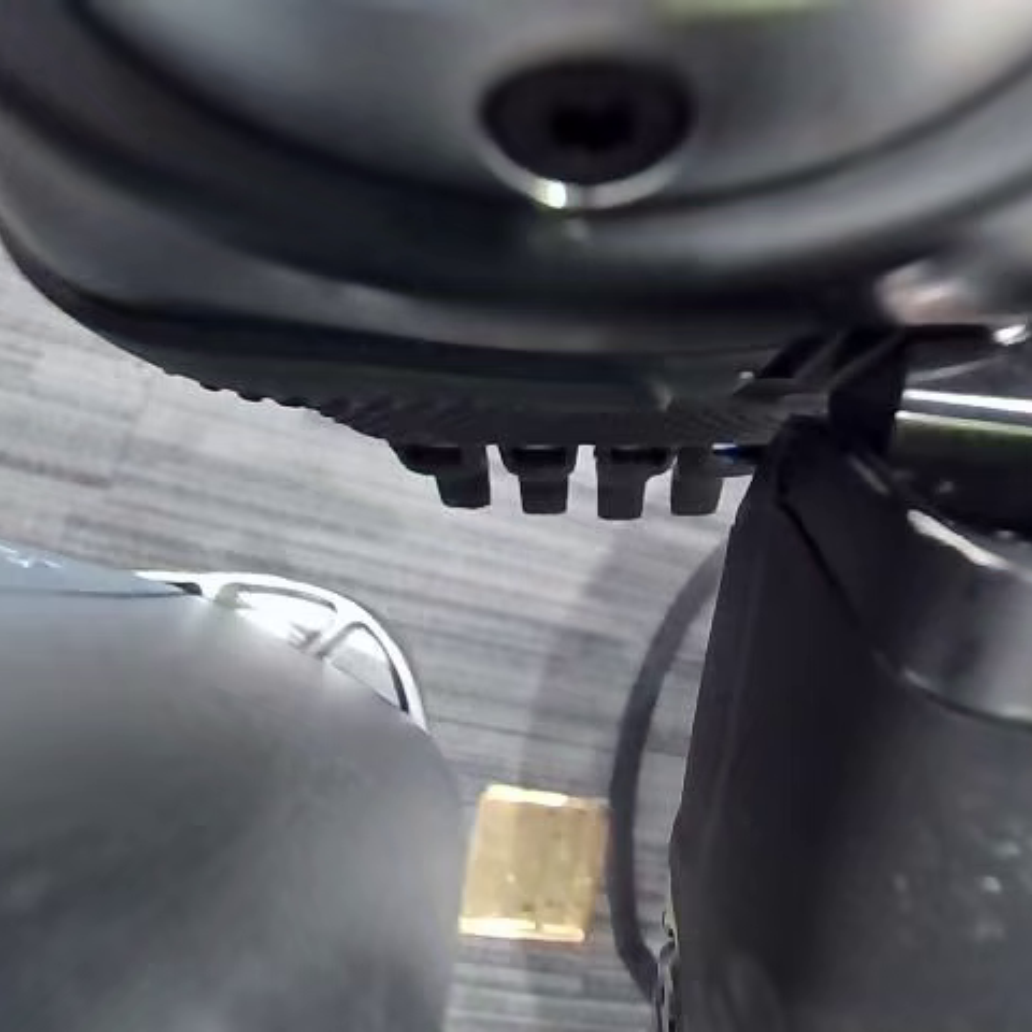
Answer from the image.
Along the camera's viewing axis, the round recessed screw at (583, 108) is 4.0 centimetres out.
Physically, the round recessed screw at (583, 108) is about 1.3 centimetres in length.
